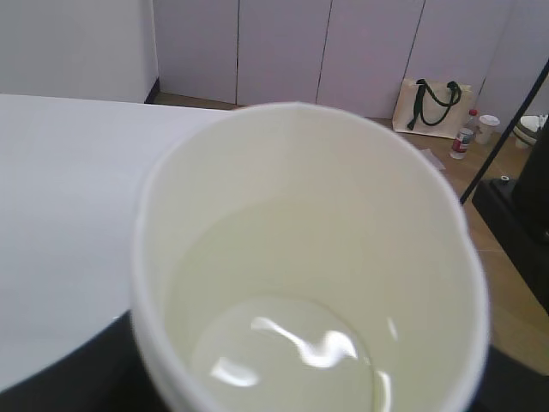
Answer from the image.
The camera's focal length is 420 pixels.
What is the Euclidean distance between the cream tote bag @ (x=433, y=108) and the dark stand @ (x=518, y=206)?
1.99 meters.
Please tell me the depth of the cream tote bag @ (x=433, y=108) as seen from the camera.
2.15 meters.
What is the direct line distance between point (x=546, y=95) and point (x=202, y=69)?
1.64 meters.
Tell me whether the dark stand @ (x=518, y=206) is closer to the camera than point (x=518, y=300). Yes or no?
Yes.
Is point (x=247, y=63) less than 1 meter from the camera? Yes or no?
No.
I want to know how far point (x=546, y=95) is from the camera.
2.02 meters.
